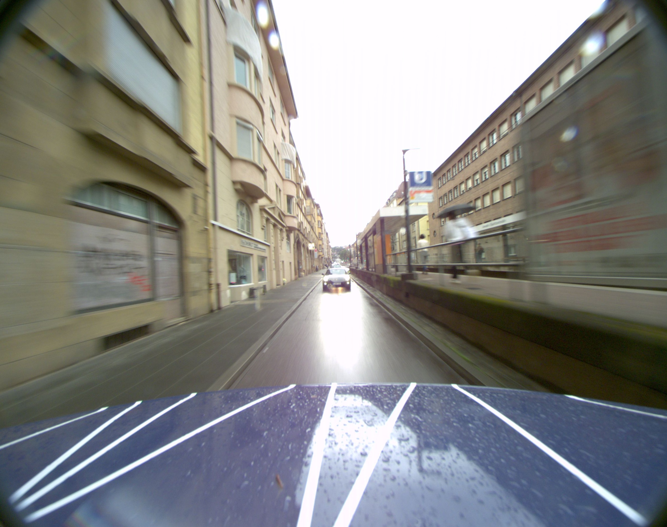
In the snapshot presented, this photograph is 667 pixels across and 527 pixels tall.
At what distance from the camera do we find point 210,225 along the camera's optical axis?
7925 millimetres

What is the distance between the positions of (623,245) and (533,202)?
906 millimetres

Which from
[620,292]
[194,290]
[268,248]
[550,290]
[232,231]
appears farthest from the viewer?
[268,248]

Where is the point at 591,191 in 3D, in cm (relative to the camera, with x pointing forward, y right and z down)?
(196, 215, -62)

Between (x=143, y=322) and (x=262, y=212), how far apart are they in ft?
31.5

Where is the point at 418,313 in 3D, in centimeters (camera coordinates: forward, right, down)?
(611, 218, 123)

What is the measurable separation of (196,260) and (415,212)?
27.8 ft

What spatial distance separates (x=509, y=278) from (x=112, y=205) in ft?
23.6

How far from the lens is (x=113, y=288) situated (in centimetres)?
471

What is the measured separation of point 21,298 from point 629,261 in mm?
6630

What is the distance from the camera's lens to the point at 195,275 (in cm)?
712

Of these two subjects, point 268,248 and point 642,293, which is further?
point 268,248

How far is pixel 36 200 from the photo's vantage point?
3373mm

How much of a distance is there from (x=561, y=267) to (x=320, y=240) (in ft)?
200

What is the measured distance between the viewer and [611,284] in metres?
1.87

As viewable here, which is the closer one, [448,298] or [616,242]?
[616,242]

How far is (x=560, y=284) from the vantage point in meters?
2.29

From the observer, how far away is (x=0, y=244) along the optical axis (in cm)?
300

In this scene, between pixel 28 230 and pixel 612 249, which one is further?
pixel 28 230

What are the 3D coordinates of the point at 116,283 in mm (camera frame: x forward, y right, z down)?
(4789, -4458, 353)

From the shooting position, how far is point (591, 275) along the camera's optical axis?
200 centimetres

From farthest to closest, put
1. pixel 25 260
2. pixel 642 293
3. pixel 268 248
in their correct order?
pixel 268 248
pixel 25 260
pixel 642 293

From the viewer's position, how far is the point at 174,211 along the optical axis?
6.29 meters
